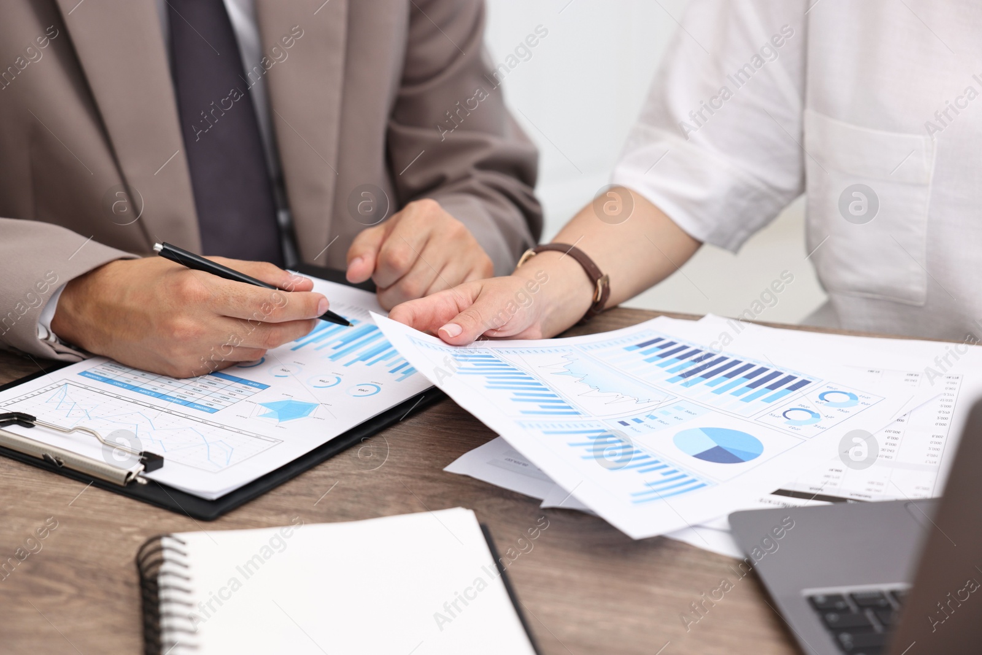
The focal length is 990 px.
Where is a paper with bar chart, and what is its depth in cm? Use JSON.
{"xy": [654, 418], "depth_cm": 55.4}
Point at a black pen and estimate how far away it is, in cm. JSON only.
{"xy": [226, 273], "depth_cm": 62.1}
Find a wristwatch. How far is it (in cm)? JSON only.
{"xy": [587, 268], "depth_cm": 73.4}
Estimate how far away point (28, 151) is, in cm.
83.8
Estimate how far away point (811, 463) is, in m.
0.521
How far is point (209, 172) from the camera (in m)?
0.901
